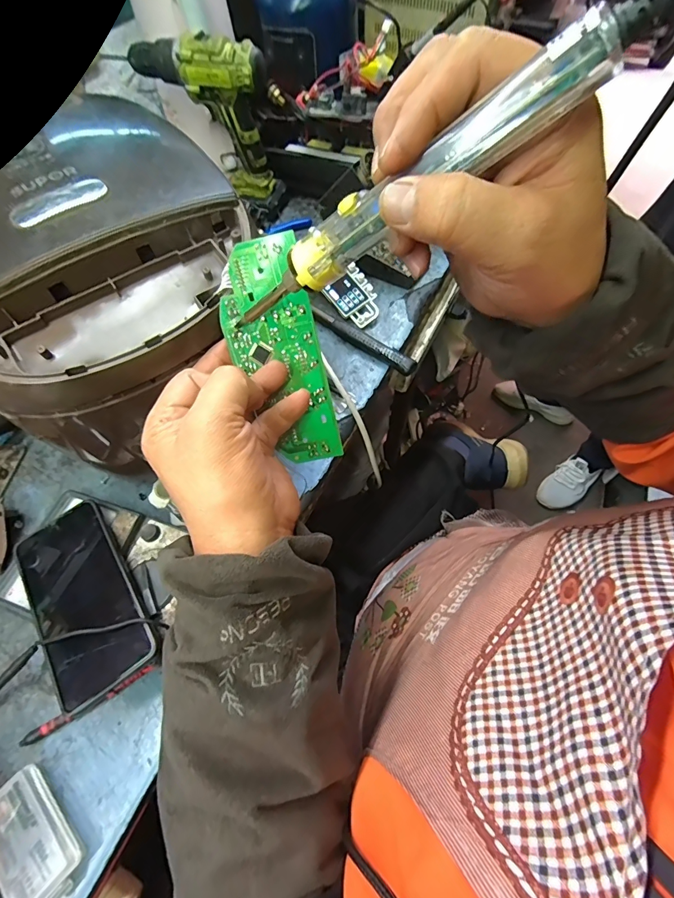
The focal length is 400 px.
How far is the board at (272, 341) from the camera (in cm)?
28.4
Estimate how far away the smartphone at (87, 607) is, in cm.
33.1
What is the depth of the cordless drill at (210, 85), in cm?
61.3
